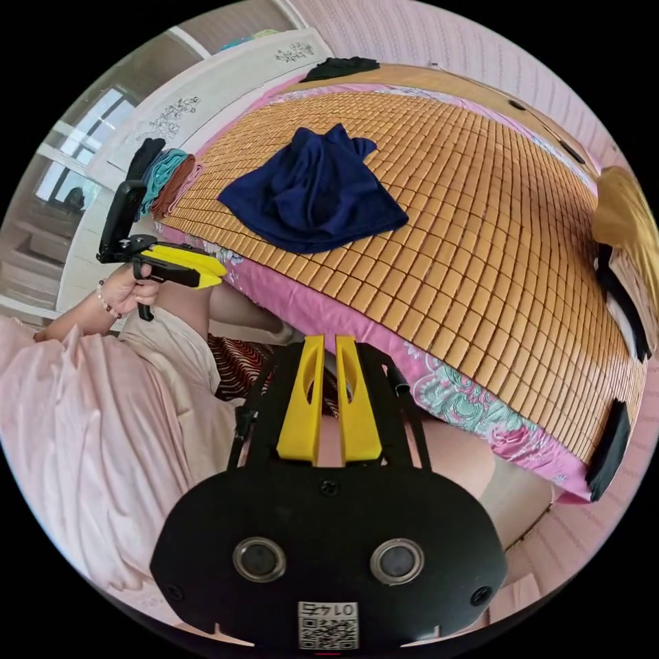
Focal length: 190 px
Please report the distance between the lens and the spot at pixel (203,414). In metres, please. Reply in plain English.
The spot at pixel (203,414) appears at a camera distance of 0.175 m.
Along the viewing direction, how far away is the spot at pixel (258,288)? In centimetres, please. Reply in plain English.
From the lens, the spot at pixel (258,288) is about 28.5 cm away.
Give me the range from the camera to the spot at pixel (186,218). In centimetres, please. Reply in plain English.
The spot at pixel (186,218) lies at roughly 37.7 cm from the camera.
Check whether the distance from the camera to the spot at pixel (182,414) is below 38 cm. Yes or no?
yes
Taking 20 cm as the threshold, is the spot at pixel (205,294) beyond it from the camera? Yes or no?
yes
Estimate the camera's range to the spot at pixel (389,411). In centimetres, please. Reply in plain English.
In this image, the depth of the spot at pixel (389,411) is roughly 7.1 cm.
